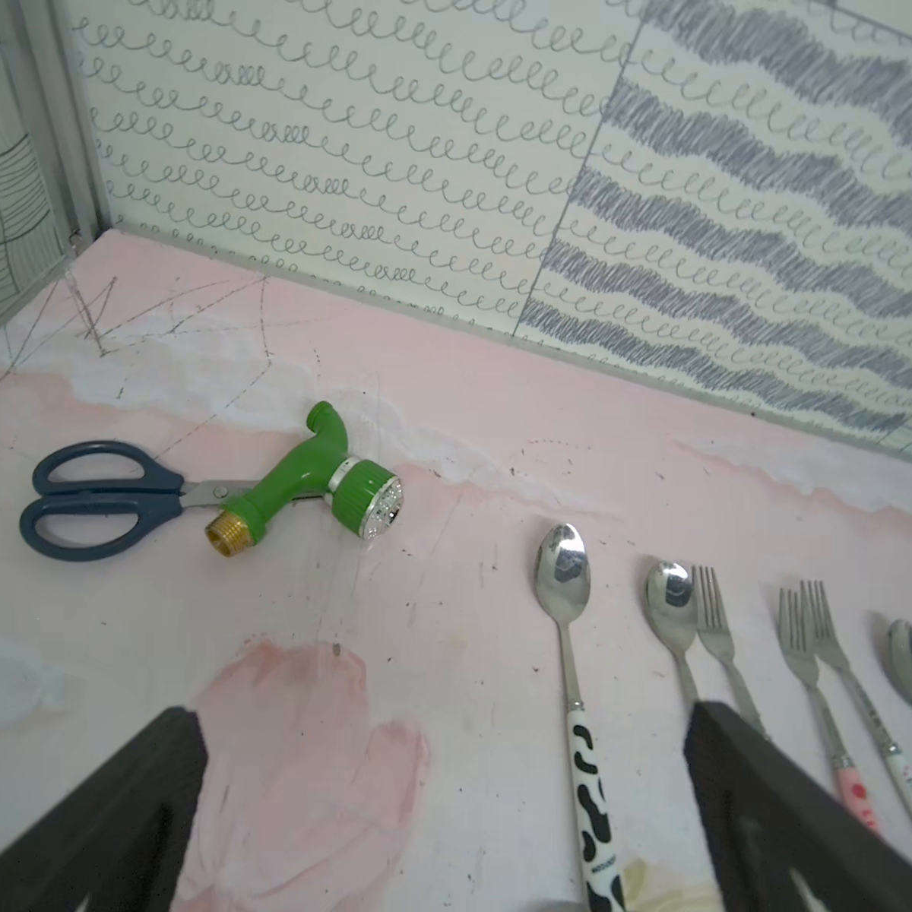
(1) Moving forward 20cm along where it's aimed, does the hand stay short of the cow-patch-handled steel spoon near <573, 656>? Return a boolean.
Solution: False
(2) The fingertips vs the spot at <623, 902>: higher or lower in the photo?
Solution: Higher.
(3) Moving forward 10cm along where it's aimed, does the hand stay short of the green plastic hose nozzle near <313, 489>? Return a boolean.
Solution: True
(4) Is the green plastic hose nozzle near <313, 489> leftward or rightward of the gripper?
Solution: Left.
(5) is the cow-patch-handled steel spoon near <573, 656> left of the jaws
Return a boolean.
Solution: False
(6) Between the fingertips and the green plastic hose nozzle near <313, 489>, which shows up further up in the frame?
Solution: The green plastic hose nozzle near <313, 489>.
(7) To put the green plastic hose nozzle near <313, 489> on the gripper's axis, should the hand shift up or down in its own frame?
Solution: Down.
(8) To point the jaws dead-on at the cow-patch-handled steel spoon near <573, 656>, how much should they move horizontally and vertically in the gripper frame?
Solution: Right: 7.3cm, down: 14.6cm.
